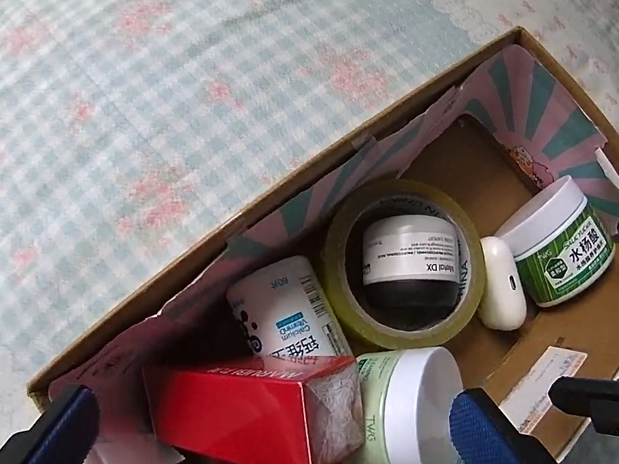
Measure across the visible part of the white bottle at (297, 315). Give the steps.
Actual size ≈ 4.3 cm
Edges: (248, 338), (326, 302)
Size in pixels = √((326 − 248)² + (338 − 302)²) = 86 px
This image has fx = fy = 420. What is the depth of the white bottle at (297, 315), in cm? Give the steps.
Depth = focal length × actual size ÷ size in pixels = 420 × 4.3 ÷ 86 = 21.0 cm
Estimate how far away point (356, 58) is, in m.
0.278
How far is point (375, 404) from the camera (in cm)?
17.5
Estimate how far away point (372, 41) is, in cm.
28.1
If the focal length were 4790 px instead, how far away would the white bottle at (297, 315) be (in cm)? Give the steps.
Depth = focal length × actual size ÷ size in pixels = 4790 × 4.3 ÷ 86 = 239.5 cm
